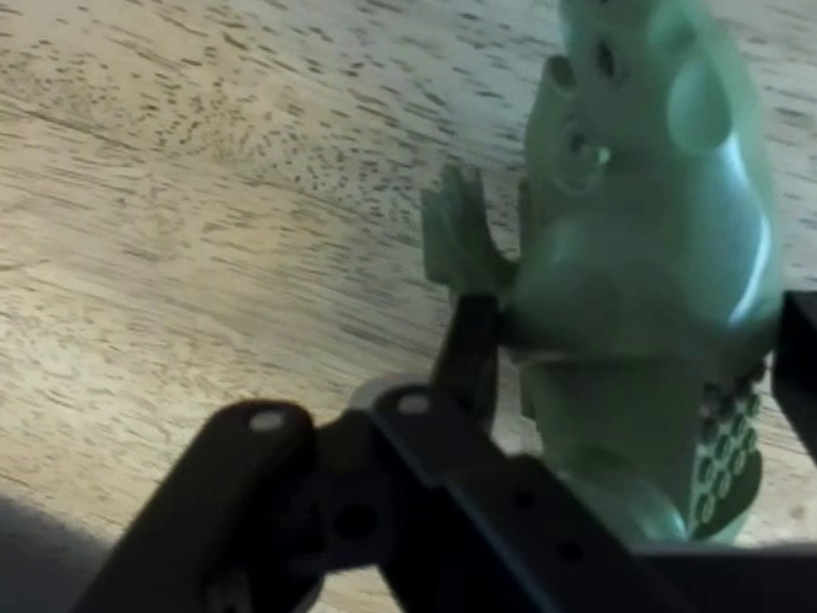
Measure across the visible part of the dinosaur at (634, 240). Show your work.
Physical size ≈ 6.5 cm
Edge pixels: (423, 246), (778, 237)
Size in the image = √((778 - 423)² + (246 - 237)²) = 355 px
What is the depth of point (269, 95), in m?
0.206
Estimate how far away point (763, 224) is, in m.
0.139
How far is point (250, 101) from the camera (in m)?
0.207
